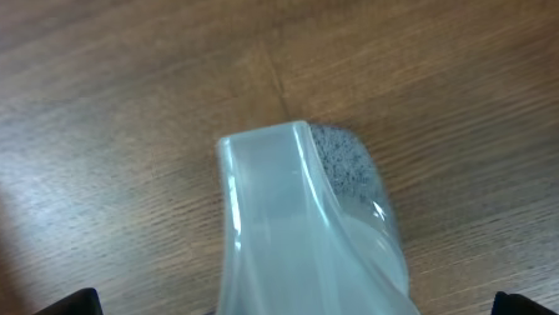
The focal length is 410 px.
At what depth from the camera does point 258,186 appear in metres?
0.22

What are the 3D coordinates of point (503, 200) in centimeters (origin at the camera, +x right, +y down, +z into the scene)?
(12.2, 2.3, 21.1)

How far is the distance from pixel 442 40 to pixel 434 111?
38 millimetres

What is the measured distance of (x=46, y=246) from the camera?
9.50 inches

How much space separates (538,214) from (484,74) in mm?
81

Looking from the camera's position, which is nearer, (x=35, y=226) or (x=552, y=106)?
(x=552, y=106)

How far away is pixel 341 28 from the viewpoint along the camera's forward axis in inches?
8.54

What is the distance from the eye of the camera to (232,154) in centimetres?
22.3

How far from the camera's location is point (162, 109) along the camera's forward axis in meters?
0.23

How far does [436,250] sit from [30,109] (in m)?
0.24

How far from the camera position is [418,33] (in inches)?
8.37

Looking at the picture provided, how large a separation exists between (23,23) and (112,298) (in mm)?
164

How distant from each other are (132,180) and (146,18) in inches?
3.57

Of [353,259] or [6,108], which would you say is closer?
[353,259]

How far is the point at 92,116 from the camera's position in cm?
23.5

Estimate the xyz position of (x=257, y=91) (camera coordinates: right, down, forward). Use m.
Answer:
(-0.012, -0.036, 0.224)

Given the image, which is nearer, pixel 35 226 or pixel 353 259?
pixel 353 259

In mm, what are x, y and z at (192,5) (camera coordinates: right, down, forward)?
(-47, -83, 226)

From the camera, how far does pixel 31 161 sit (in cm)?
24.0

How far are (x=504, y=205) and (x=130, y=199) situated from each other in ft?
0.68

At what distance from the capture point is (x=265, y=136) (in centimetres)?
22.1
